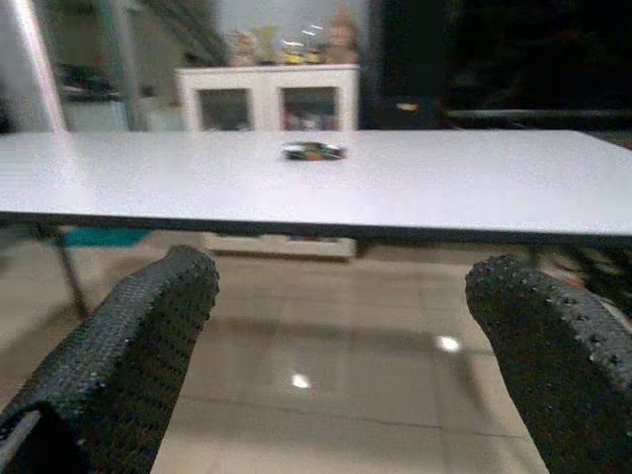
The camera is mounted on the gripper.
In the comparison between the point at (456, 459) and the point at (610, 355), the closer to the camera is the point at (610, 355).
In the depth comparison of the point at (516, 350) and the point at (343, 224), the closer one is the point at (516, 350).
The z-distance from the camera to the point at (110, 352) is 0.061 meters.
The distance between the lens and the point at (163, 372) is 0.074 meters.
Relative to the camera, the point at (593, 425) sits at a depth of 0.062 meters.
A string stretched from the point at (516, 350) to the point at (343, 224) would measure 0.424 meters.
